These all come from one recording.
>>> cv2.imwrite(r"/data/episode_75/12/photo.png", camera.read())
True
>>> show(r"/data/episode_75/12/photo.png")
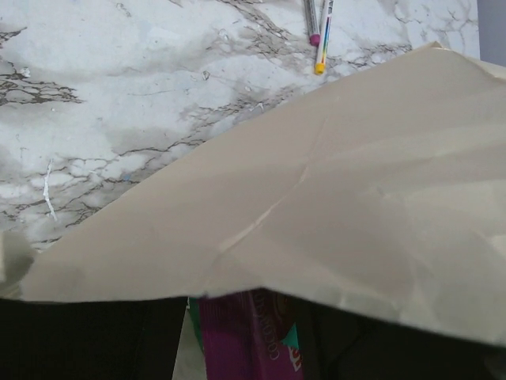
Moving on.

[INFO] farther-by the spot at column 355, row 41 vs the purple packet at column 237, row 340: 21 centimetres.
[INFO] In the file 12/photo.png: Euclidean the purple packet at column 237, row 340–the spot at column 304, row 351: 6 centimetres.
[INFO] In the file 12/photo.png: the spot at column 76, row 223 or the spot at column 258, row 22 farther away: The spot at column 258, row 22.
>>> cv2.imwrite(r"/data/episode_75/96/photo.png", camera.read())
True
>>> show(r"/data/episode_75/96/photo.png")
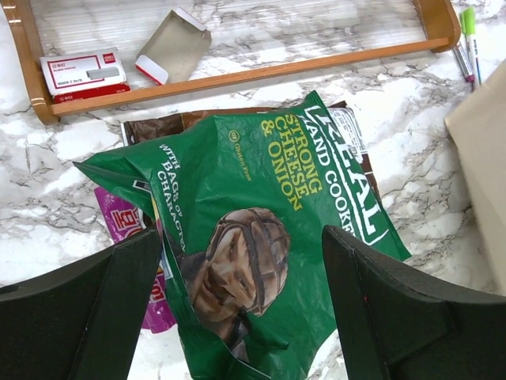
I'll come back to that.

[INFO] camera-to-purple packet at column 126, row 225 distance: 25 centimetres.
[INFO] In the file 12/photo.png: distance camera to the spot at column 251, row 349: 15 centimetres.
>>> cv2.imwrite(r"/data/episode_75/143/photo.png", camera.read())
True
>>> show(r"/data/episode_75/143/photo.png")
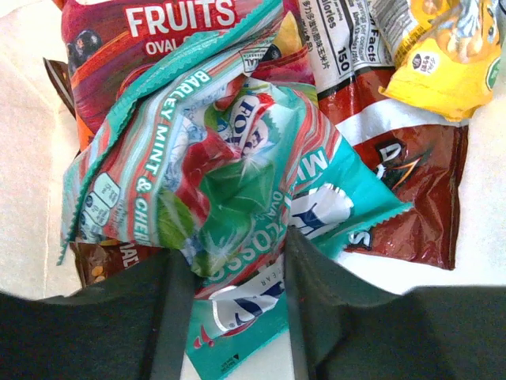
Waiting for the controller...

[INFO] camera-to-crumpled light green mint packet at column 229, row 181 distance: 11 centimetres.
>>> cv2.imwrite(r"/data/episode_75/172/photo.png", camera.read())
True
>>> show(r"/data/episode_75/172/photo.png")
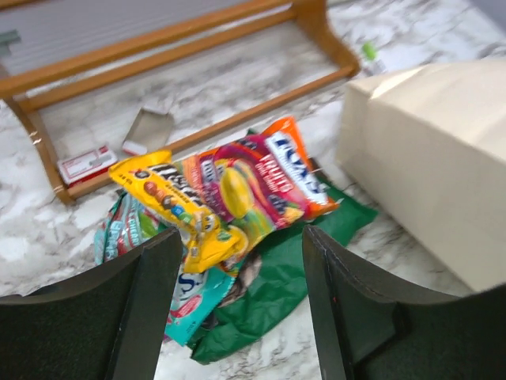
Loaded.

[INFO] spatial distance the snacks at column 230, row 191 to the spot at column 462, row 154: 20 centimetres.
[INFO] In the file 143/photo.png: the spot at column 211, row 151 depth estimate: 10 centimetres.
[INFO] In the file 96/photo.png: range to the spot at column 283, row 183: 24 centimetres.
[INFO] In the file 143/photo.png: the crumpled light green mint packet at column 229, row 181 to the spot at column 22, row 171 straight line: 17 centimetres.
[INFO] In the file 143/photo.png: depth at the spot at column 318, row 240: 14 centimetres.
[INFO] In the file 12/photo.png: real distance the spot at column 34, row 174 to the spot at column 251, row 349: 18 centimetres.
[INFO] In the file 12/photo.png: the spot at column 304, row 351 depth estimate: 10 centimetres.
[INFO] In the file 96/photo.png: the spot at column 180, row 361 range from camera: 29 centimetres.
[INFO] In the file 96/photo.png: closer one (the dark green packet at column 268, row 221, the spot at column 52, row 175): The dark green packet at column 268, row 221.
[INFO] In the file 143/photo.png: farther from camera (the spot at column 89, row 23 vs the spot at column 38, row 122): The spot at column 38, row 122.
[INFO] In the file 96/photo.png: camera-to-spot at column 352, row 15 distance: 40 centimetres.
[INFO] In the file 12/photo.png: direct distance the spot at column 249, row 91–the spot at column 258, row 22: 7 centimetres.
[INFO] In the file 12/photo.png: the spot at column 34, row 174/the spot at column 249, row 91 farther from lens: The spot at column 249, row 91.
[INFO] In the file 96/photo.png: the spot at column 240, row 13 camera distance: 36 centimetres.
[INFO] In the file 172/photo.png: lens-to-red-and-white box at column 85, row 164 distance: 40 centimetres.
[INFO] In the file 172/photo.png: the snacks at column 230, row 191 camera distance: 29 centimetres.
